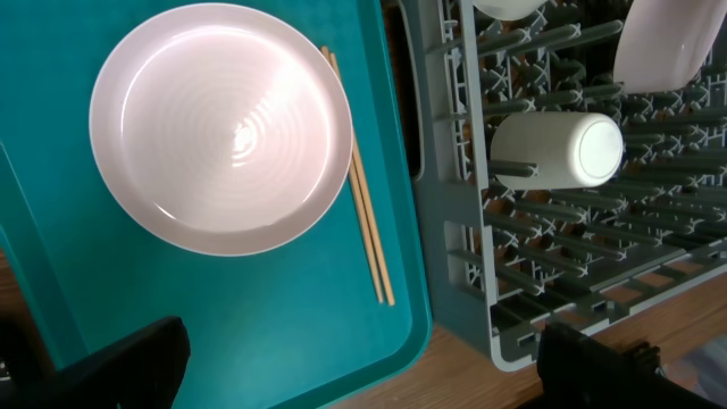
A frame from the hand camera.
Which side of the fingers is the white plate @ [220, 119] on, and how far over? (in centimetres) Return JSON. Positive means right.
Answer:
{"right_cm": -11.2}
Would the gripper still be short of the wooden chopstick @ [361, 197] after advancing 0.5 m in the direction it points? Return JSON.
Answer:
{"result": false}
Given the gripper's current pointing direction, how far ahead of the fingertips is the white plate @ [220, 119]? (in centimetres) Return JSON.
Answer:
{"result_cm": 21.6}
